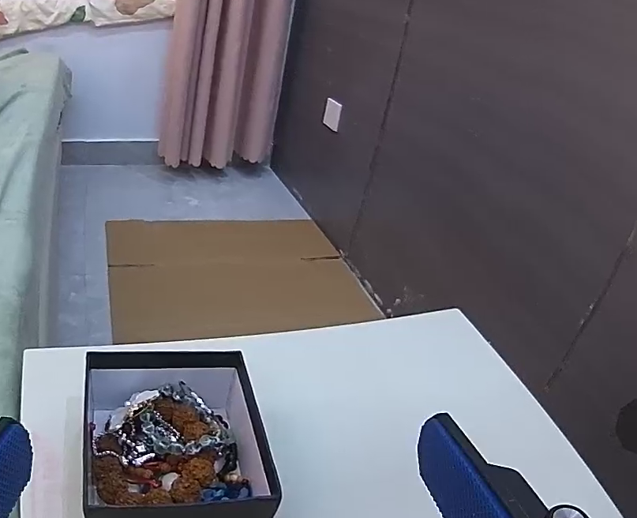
Prompt: Compute the depth of the point at [430, 262] in camera coordinates.
Response: 113.2 centimetres.

Prompt: What's the 3D distance the point at [197, 36] to the point at [27, 37]?
Response: 60.8 centimetres.

Prompt: Find the distance between the point at [27, 37] and the camera.
Response: 133.9 centimetres.

Prompt: Say which is nearer to the lens: the point at [481, 247] or the point at [370, 399].
Response: The point at [370, 399].

Prompt: How far back from the lens is the point at [395, 154]?
Response: 124.2 centimetres.

